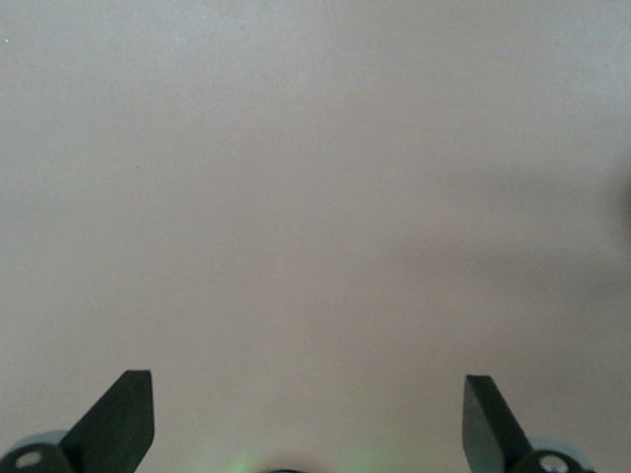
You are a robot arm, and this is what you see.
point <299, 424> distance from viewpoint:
73 cm
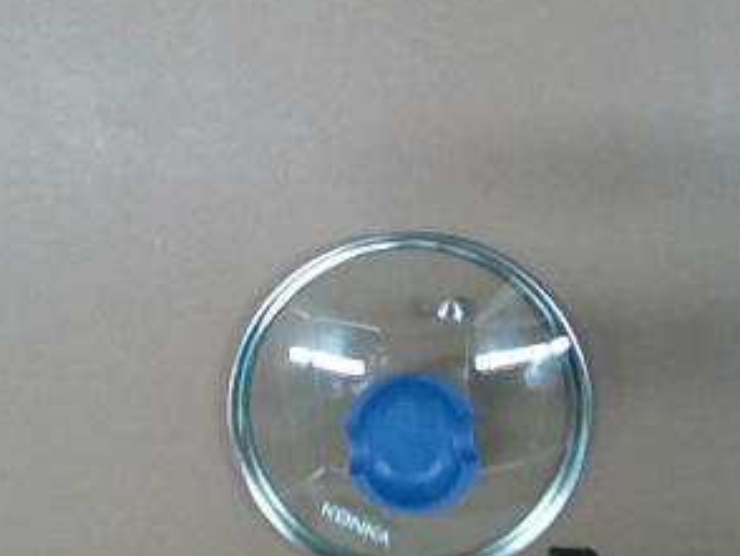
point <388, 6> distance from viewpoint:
45 cm
